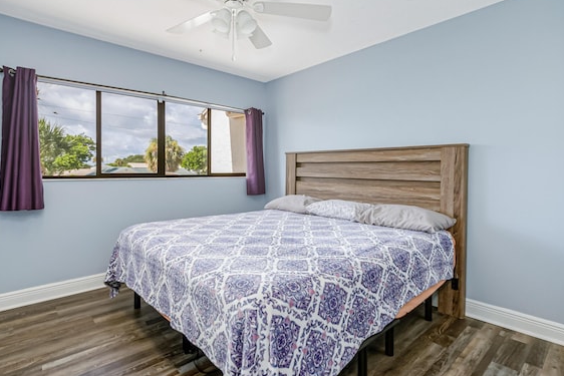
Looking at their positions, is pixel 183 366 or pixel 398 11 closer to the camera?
pixel 183 366

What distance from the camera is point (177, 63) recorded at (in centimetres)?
355

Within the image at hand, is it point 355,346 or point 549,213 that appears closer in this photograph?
point 355,346

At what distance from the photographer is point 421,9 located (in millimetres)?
2480

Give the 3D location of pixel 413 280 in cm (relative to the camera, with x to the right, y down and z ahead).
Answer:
(84, 59, 200)

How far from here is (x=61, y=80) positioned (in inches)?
109

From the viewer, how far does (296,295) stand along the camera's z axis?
4.37 feet

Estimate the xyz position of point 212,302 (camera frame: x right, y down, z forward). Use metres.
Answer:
(-0.32, 0.52, 1.41)

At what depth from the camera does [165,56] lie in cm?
344

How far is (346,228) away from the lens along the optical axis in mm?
2554

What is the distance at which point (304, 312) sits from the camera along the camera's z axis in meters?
1.33

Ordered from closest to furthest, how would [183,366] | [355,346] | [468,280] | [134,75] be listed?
[355,346] < [183,366] < [468,280] < [134,75]

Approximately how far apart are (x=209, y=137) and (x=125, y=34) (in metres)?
1.47

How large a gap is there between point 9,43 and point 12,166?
1042mm

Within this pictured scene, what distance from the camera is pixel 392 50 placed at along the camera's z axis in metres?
3.05

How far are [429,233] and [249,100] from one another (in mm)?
2939

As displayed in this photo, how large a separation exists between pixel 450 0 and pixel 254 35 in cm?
152

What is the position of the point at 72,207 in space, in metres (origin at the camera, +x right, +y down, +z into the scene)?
(-1.99, 0.18, 2.92)

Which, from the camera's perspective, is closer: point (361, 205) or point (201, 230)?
point (201, 230)

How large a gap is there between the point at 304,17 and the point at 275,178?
2.54m

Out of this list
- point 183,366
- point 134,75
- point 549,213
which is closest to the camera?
point 183,366

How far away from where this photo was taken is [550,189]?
87.2 inches

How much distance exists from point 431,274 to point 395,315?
510 mm
